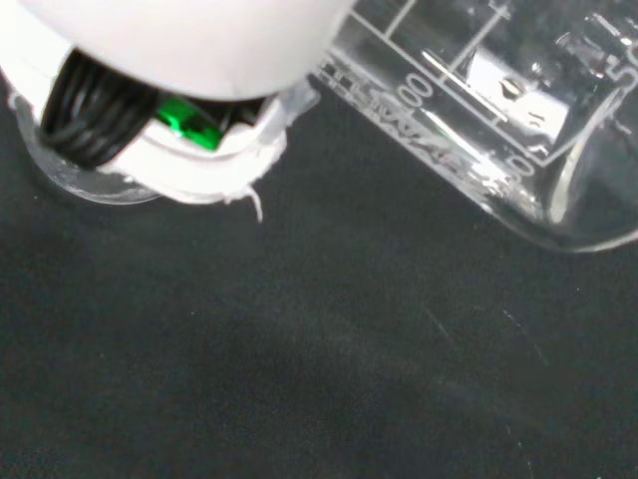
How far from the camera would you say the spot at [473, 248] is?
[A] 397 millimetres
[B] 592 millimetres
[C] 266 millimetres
C

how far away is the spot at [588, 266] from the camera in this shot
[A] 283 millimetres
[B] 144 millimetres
A

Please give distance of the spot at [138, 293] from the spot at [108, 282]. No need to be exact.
11 millimetres

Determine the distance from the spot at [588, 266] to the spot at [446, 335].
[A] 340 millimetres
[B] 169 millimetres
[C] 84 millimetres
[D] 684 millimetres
C

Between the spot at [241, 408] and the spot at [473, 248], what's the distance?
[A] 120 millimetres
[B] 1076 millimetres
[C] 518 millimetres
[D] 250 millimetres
A

